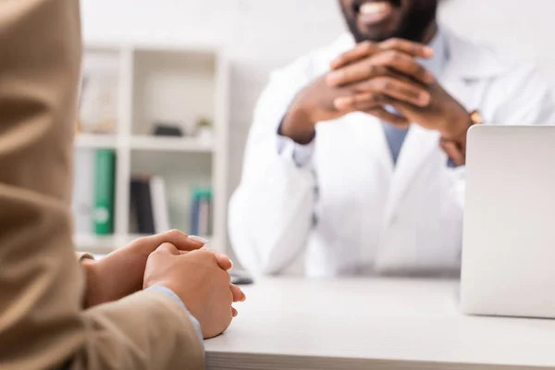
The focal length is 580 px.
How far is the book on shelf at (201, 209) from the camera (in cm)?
292.0
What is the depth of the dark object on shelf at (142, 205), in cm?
290.4
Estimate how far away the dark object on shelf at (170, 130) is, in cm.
294.3
